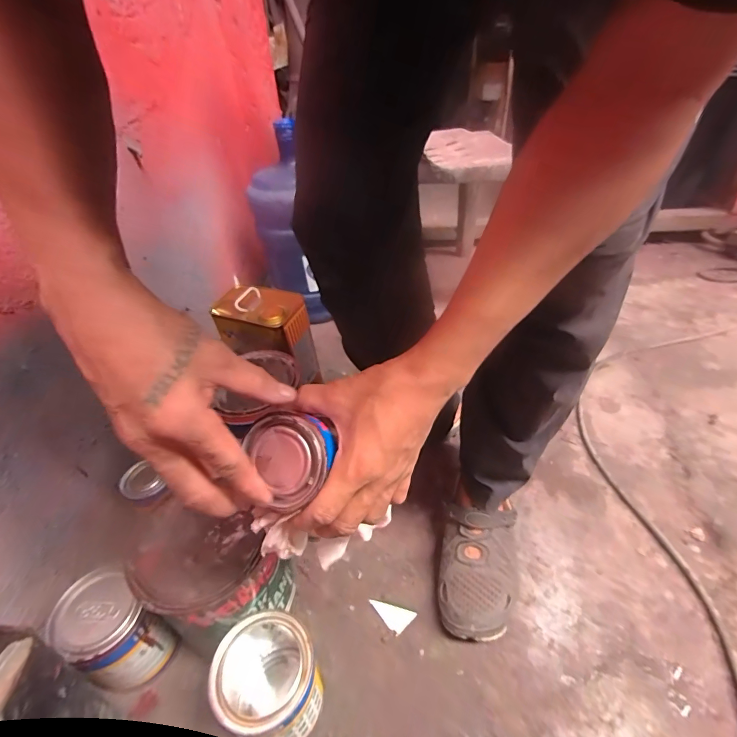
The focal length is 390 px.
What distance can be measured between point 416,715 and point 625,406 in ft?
2.171

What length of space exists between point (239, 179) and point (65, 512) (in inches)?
36.15

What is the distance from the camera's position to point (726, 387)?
0.794 meters

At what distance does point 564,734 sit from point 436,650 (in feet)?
0.515

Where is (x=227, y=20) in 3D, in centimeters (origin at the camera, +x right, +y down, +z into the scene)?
(-36.7, -90.8, 100.5)

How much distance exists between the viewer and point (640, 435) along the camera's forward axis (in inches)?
29.28

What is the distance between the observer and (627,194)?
249mm

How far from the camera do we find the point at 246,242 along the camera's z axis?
1.128 m

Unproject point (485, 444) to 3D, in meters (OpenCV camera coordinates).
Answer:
(0.150, 0.097, 0.492)

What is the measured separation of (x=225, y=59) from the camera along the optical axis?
102.5cm

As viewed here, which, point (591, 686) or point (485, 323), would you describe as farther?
point (591, 686)

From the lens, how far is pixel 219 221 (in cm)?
95.8

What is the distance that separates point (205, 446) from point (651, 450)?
800 mm

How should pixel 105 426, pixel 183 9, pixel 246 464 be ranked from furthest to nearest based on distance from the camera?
pixel 183 9, pixel 105 426, pixel 246 464

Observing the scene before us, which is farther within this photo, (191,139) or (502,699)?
(191,139)

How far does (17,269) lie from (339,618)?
0.609m

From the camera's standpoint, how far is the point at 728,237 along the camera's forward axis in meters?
1.296

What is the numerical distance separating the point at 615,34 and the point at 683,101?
5.7 cm

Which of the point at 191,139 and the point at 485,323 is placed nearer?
the point at 485,323

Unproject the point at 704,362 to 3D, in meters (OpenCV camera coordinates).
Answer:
(0.751, -0.014, 0.860)

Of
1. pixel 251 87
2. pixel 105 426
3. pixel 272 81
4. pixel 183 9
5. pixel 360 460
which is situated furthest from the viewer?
pixel 272 81

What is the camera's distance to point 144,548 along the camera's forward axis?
1.442 ft

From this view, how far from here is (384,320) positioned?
1.793 feet
